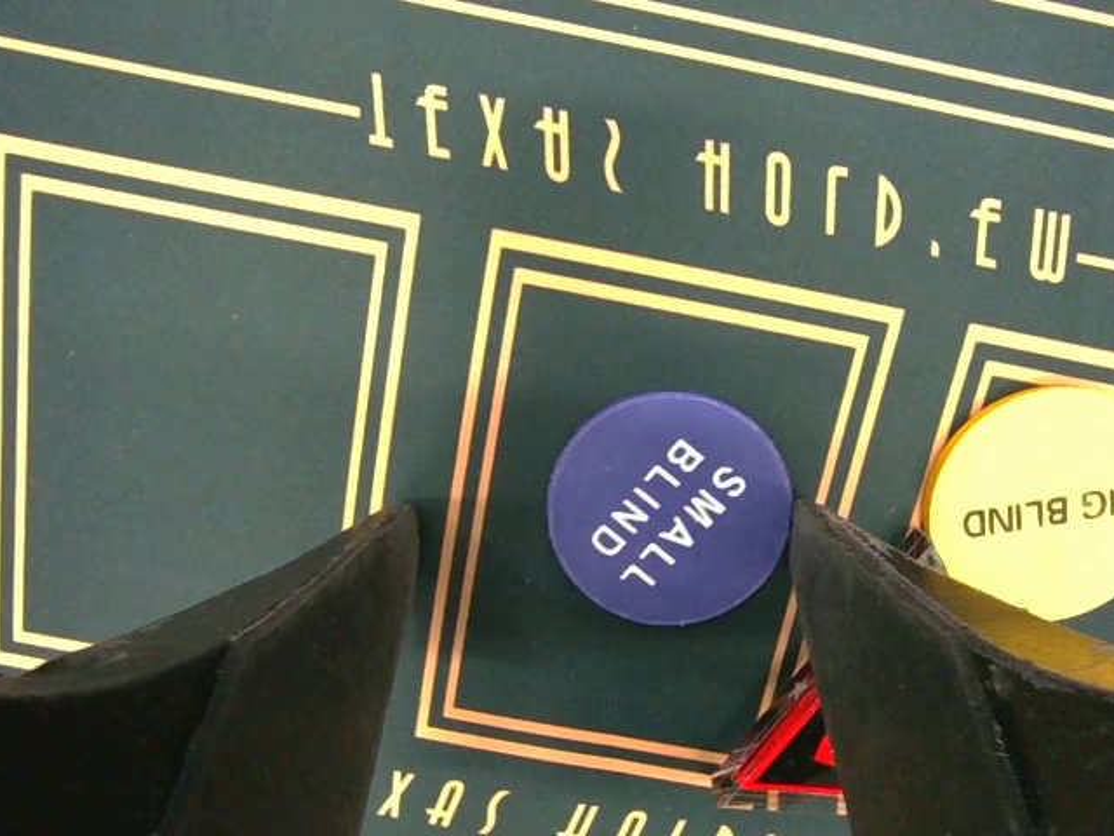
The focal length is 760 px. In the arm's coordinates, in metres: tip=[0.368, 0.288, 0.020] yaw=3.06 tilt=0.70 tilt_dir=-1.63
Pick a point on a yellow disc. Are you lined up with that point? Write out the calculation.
Yellow disc: pixel (1050, 486)
Going straight down, the gripper lands at: (595, 562)
Gap right in the image ≈ 0.089 m
Gap up in the image ≈ 0.015 m
Image right, in the arm's axes = (cos(yaw), sin(yaw)) = (cos(3.06), sin(3.06)) = (-0.997, 0.082)
Image up, in the arm's axes = (-sin(yaw), cos(yaw)) = (-0.082, -0.997)
Move = gap right * image right + gap up * image up = 0.089 * (-0.997, 0.082) + 0.015 * (-0.082, -0.997) = (-0.090, -0.008) m
Goal = tip + move = (0.368, 0.288) + (-0.090, -0.008) = (0.278, 0.280) m
Distance to move = sqrt((-0.090)^2 + (-0.008)^2) = 0.090 m
Lined up (within 0.02 m)? 0.090 >= 0.02, so no
